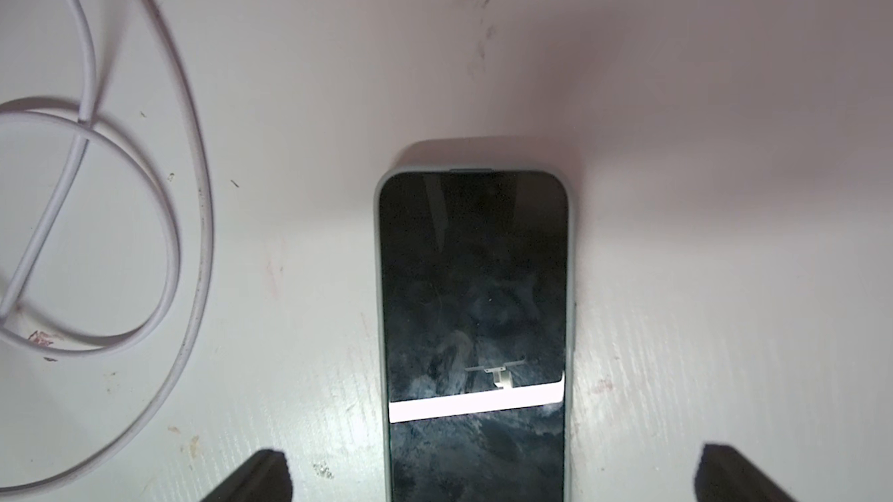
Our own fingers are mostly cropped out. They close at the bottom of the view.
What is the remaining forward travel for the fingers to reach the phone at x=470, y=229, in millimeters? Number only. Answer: 85
